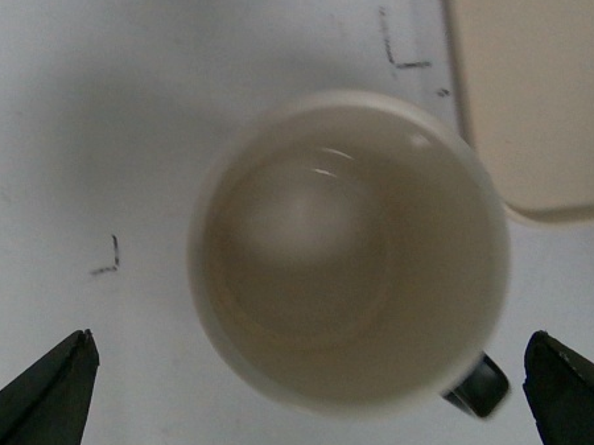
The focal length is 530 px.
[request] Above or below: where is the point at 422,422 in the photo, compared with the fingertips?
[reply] below
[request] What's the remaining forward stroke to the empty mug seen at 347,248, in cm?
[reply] 12.2 centimeters
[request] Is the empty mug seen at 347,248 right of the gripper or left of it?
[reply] right
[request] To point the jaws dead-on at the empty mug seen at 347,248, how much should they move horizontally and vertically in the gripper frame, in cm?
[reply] 3.4 centimeters right, then 5.8 centimeters down
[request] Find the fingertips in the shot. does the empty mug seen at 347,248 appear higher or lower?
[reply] higher
